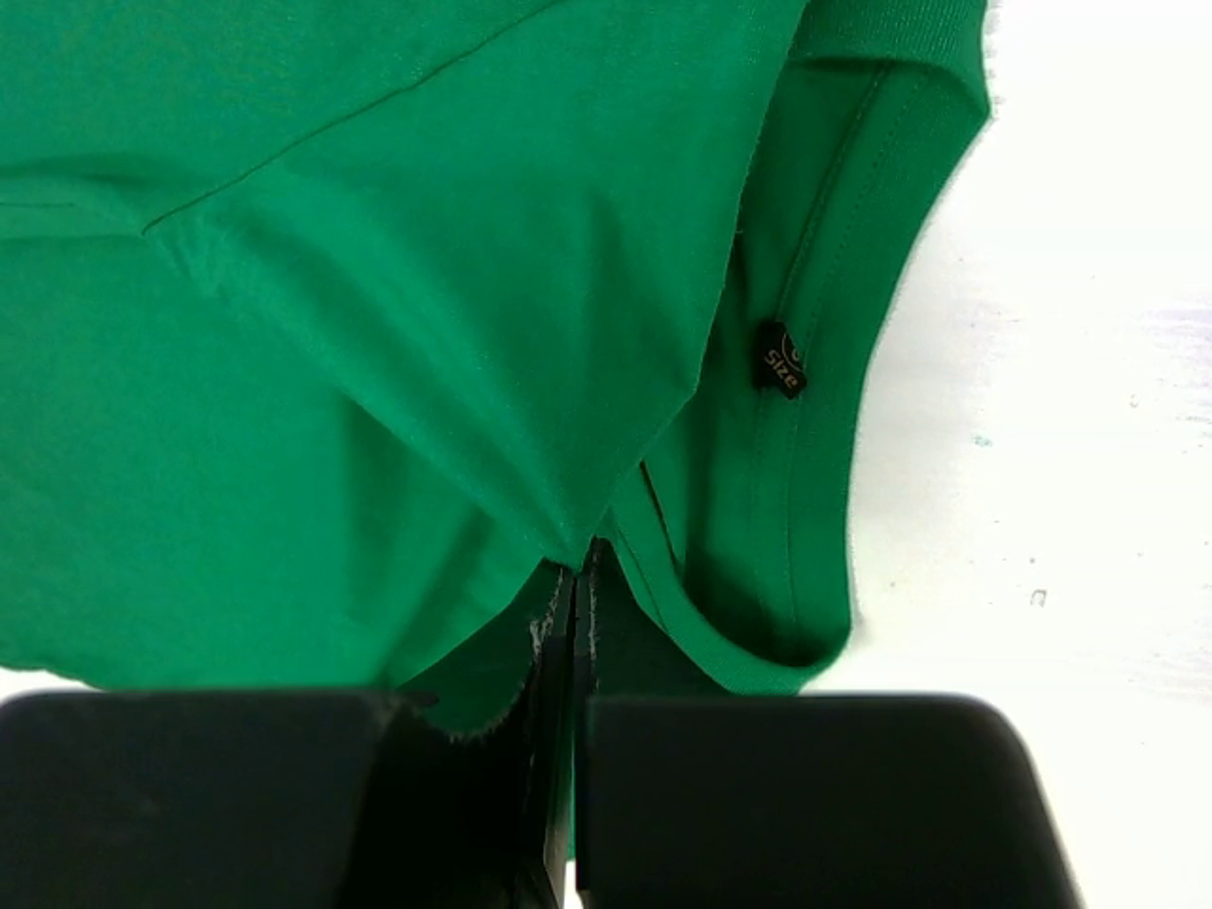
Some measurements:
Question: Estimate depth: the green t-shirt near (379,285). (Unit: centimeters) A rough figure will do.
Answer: 21cm.

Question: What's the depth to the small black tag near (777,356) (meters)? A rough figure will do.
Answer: 0.19m.

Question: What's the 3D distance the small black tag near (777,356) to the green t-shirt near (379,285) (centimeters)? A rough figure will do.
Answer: 11cm.

